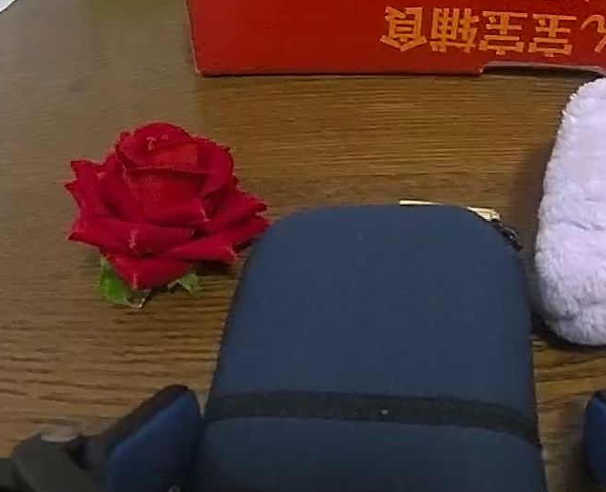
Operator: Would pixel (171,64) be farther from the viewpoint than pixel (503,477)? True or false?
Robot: true
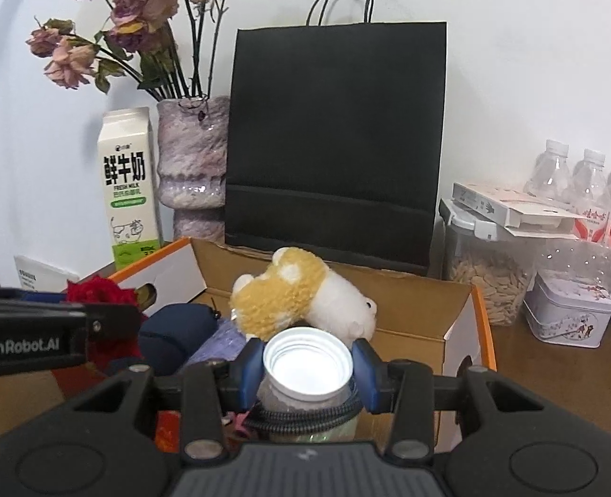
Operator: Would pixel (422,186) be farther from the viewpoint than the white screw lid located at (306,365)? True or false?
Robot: true
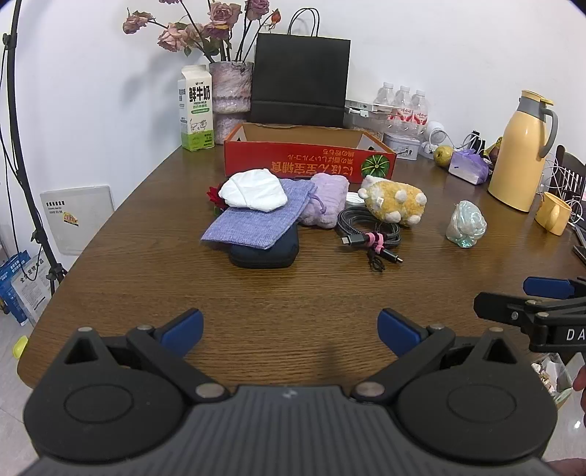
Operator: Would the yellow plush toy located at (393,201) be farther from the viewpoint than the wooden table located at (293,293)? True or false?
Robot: true
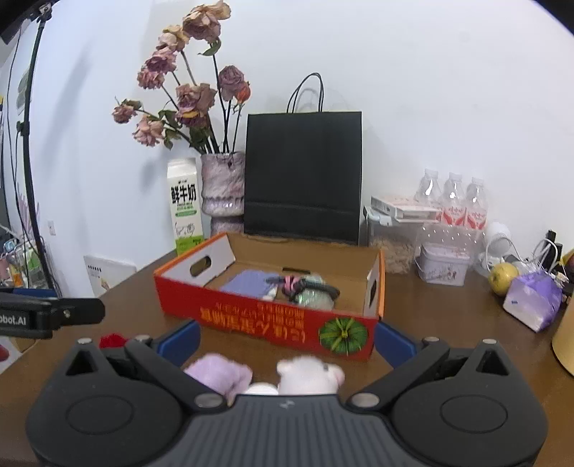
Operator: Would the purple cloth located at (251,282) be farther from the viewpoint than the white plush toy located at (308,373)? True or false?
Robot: true
